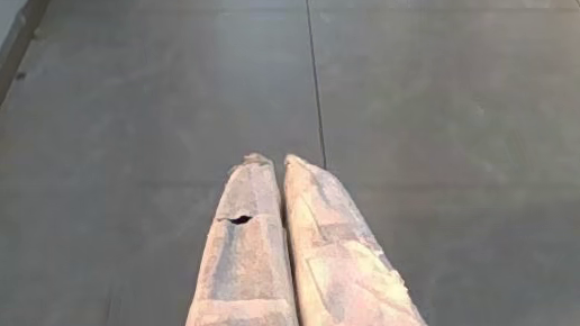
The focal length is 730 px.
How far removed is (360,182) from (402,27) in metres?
0.561

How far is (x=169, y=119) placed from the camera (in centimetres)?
132.9

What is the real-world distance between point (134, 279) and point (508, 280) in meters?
0.528

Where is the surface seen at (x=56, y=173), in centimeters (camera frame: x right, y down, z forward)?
(-39.4, 1.8, 119.6)

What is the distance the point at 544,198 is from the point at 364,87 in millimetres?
408

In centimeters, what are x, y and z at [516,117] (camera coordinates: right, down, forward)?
(40.1, -7.9, 137.6)

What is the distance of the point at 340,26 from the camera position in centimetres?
162.9

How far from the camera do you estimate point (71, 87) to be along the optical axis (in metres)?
1.404

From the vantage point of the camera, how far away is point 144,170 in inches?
47.73

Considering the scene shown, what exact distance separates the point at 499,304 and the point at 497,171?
0.969 feet

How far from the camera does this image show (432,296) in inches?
40.17

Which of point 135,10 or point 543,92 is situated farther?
point 135,10

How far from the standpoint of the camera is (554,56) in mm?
1556

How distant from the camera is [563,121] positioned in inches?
54.10

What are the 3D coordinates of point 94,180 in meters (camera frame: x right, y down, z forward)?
(-0.325, 0.029, 1.185)

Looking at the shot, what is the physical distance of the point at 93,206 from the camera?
1.134m

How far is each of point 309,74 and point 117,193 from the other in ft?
1.623

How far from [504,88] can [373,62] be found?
25.3 cm

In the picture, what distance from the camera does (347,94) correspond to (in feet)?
4.653
